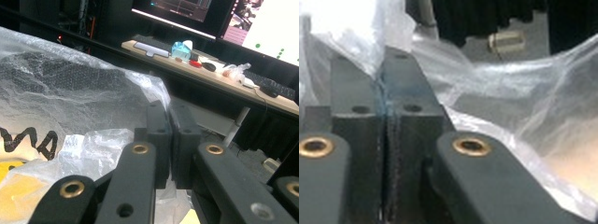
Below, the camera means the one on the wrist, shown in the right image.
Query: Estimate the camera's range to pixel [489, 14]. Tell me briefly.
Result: Roughly 2323 mm.
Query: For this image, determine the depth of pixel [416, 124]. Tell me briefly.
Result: Maybe 89 mm.
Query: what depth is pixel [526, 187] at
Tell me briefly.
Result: Around 73 mm.
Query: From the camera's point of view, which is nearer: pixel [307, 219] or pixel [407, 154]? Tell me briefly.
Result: pixel [307, 219]
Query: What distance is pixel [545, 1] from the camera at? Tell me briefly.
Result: Approximately 1333 mm.
